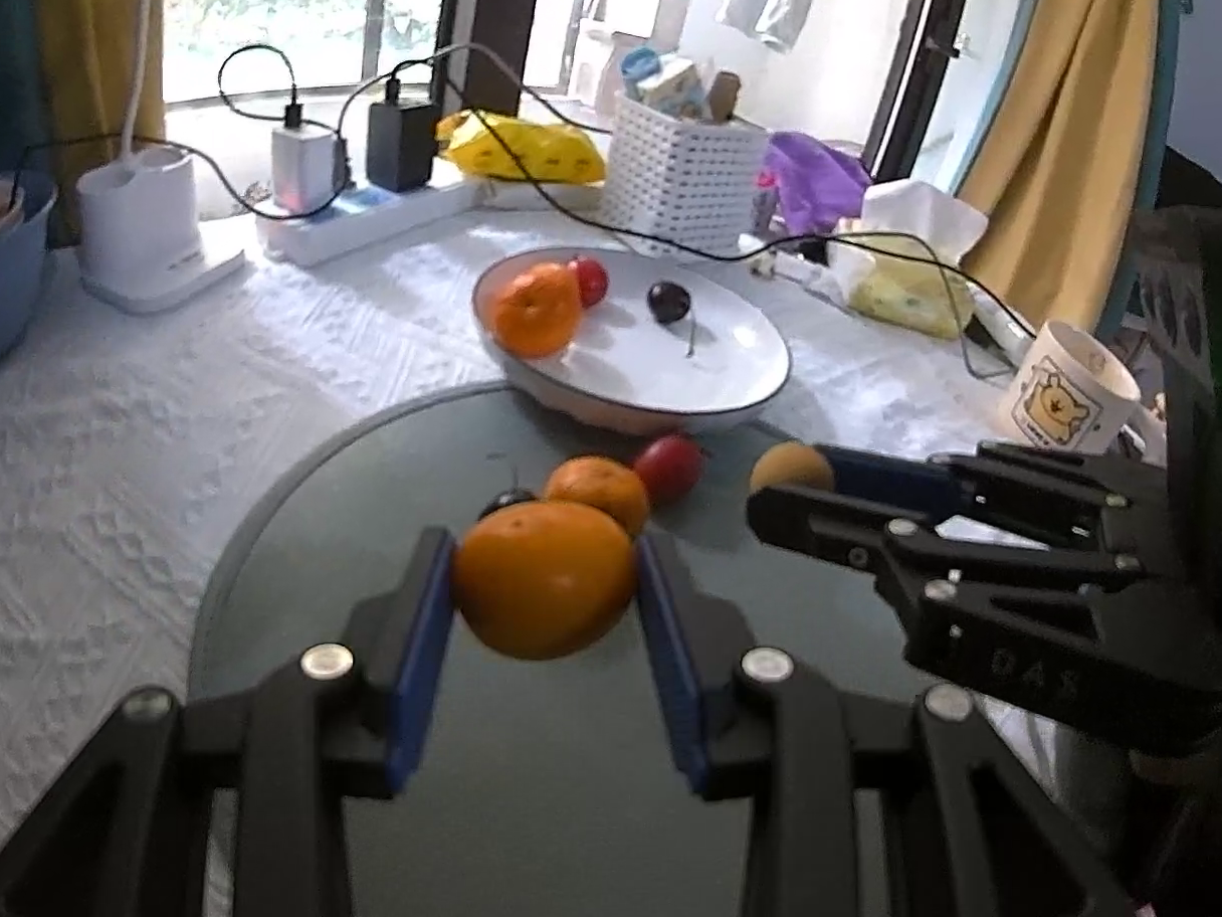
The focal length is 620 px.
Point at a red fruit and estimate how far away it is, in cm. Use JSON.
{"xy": [671, 465], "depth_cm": 25.1}
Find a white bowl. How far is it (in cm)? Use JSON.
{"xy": [626, 378], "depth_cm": 32.5}
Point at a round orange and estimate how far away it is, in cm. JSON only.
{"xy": [537, 310], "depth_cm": 30.5}
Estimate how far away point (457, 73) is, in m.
0.52
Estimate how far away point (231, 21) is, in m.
1.41
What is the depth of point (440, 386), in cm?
31.2
